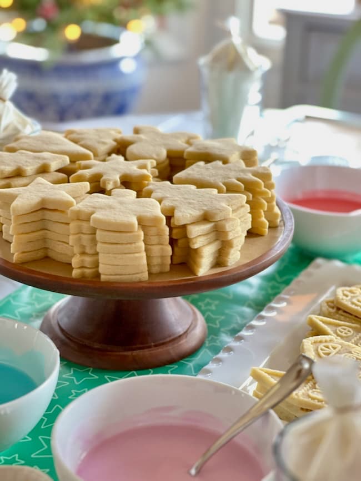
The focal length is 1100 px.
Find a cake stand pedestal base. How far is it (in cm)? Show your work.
Location: (125, 331)
Endpoints: (40, 329), (206, 332)
Apparent size = √((206 - 40)² + (332 - 329)²) = 166 px
Actual size ≈ 14.2 cm
Distance from the camera = focal length · actual size / apparent size = 1100 · 14.2 / 166 = 94.1 cm
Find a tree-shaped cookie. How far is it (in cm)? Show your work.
Location: (192, 202)
Endpoints: (144, 195), (242, 204)
Apparent size = √((242 - 144)² + (204 - 195)²) = 98 px
Actual size ≈ 8.1 cm
Distance from the camera = focal length · actual size / apparent size = 1100 · 8.1 / 98 = 90.9 cm
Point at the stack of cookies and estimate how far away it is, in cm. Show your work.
Location: (235, 185)
Endpoints: (191, 166), (279, 211)
Apparent size = √((279 - 191)² + (211 - 166)²) = 99 px
Actual size ≈ 8.6 cm
Distance from the camera = focal length · actual size / apparent size = 1100 · 8.6 / 99 = 95.6 cm
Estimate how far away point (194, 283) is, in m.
0.860
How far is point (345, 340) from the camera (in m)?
0.904
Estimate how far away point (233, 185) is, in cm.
93.7
